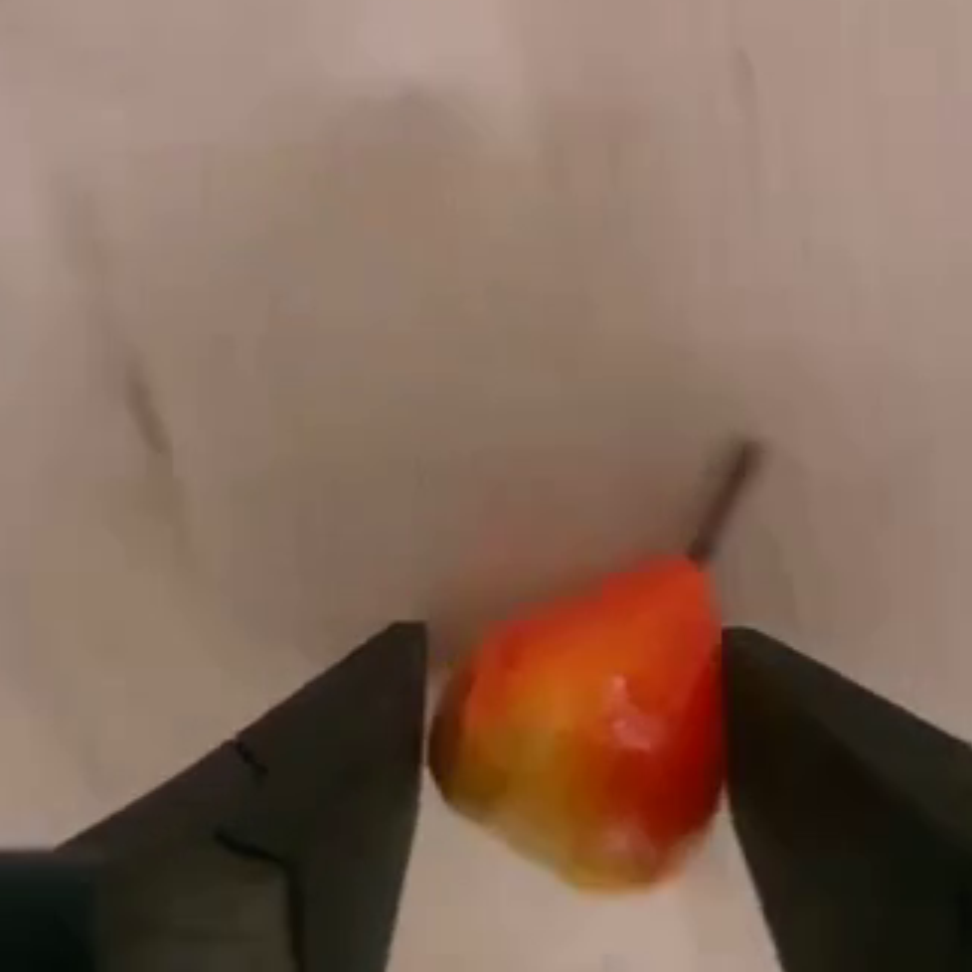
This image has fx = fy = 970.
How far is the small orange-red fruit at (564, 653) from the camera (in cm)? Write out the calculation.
Actual size ~ 2.5 cm
Endpoints: (478, 643), (721, 672)
Apparent size = sqrt((721 - 478)**2 + (672 - 643)**2) = 245 px
Depth = focal length * actual size / apparent size = 970 * 2.5 / 245 = 9.9 cm
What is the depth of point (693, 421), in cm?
10.4
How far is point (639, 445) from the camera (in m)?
0.104
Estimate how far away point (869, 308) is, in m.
0.101
